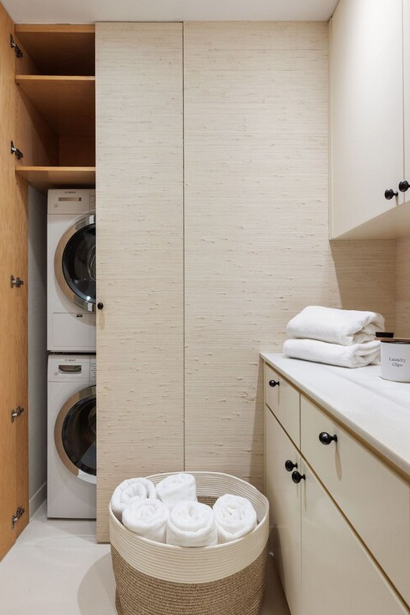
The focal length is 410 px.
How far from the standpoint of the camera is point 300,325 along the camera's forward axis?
180 cm

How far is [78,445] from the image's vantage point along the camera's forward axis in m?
2.22

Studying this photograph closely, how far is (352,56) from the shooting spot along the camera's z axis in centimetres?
166

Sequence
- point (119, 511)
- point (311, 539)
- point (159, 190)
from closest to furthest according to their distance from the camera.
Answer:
point (311, 539)
point (119, 511)
point (159, 190)

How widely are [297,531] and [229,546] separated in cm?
23

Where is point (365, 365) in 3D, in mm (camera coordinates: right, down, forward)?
(610, 221, 1591)

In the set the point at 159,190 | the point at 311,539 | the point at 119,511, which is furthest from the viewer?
the point at 159,190

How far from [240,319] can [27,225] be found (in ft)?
4.06

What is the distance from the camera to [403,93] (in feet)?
4.04

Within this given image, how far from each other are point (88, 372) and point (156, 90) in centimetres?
146

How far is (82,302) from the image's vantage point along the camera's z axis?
2182mm

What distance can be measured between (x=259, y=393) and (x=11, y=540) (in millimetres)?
1358

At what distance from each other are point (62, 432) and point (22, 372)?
385 millimetres

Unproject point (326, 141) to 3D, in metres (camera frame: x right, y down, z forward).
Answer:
(0.58, -0.80, 1.99)

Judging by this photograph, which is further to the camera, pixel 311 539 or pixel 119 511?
pixel 119 511

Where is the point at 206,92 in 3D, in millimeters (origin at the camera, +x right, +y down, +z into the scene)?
(7, -1029, 1962)

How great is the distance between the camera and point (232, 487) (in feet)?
6.15

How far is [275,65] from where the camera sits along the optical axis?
6.47ft

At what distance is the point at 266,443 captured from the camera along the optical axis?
6.23ft

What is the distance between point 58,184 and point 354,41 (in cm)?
160

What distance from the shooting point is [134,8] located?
6.12 ft

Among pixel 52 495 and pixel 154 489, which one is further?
pixel 52 495

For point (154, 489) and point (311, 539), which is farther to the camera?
point (154, 489)
